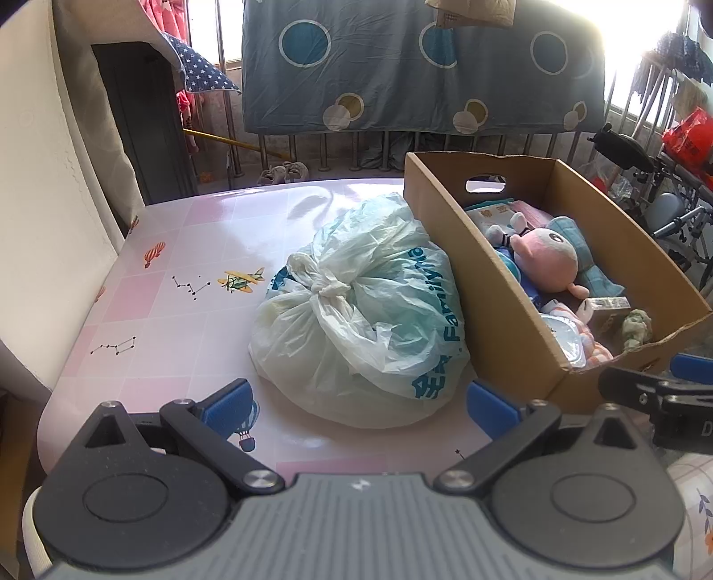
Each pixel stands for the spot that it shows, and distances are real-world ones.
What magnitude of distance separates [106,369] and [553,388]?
486 millimetres

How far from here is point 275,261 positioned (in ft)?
1.516

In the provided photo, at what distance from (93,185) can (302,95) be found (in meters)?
1.093

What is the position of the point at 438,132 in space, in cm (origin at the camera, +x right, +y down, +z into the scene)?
(36.3, -79.9, 136.6)

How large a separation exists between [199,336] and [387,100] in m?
1.319

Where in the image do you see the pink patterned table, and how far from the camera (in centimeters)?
(178, 321), 39.2 centimeters

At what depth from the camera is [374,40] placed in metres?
1.048

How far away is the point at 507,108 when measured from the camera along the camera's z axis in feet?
4.057

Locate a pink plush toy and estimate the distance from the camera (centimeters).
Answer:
(550, 261), 35.6 centimeters

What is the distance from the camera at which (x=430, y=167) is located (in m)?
0.466

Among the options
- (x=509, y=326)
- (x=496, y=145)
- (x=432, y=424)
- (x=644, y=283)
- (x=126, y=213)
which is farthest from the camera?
(x=496, y=145)

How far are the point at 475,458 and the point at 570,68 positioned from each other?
178.8 centimetres

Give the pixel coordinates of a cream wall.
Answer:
(40,222)

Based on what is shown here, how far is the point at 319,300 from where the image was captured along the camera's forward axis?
0.965ft

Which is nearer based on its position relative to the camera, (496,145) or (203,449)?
(203,449)

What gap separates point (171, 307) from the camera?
1.344 feet

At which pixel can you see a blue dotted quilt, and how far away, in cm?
[419,67], 113.5 cm

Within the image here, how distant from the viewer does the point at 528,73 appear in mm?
1094

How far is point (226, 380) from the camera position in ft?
1.094

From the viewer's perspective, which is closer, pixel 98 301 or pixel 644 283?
pixel 644 283

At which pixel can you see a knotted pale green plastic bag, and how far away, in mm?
(361, 312), 296 mm

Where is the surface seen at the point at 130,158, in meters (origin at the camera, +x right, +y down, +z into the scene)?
(-0.518, -0.331, 0.565)

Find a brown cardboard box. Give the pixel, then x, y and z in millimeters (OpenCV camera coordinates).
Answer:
(490, 285), at (112, -17, 271)
